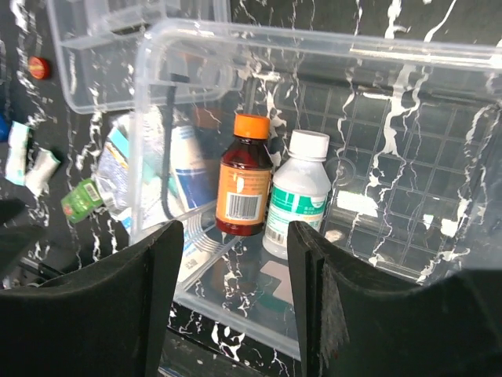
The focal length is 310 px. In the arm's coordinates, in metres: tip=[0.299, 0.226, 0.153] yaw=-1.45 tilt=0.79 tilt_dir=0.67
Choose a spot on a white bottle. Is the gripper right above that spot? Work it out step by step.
White bottle: at (298, 196)
Going straight down, the gripper lands at: (294, 189)
Error right in the picture ≈ 0.003 m
Error up in the picture ≈ -0.005 m
Picture right, in the arm's axes = (cos(yaw), sin(yaw)) = (cos(-1.45), sin(-1.45)) = (0.121, -0.993)
Picture up, in the arm's axes = (-sin(yaw), cos(yaw)) = (0.993, 0.121)
Move = error right * picture right + error up * picture up = 0.003 * (0.121, -0.993) + (-0.005) * (0.993, 0.121) = (-0.005, -0.004) m
Goal = tip + move = (0.299, 0.226) + (-0.005, -0.004) = (0.294, 0.222) m
Distance to move = sqrt((-0.005)^2 + (-0.004)^2) = 0.006 m
Lined up (within 0.02 m)? 0.006 < 0.02, so yes
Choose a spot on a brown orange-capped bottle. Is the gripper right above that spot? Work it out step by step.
Brown orange-capped bottle: at (245, 184)
Going straight down, the gripper lands at: (294, 189)
Error right in the picture ≈ -0.040 m
Error up in the picture ≈ -0.001 m
Picture right, in the arm's axes = (cos(yaw), sin(yaw)) = (cos(-1.45), sin(-1.45)) = (0.121, -0.993)
Picture up, in the arm's axes = (-sin(yaw), cos(yaw)) = (0.993, 0.121)
Move = error right * picture right + error up * picture up = -0.040 * (0.121, -0.993) + (-0.001) * (0.993, 0.121) = (-0.006, 0.040) m
Goal = tip + move = (0.299, 0.226) + (-0.006, 0.040) = (0.293, 0.266) m
Distance to move = sqrt((-0.006)^2 + 0.040^2) = 0.040 m
Lined up (within 0.02 m)? 0.040 >= 0.02, so no
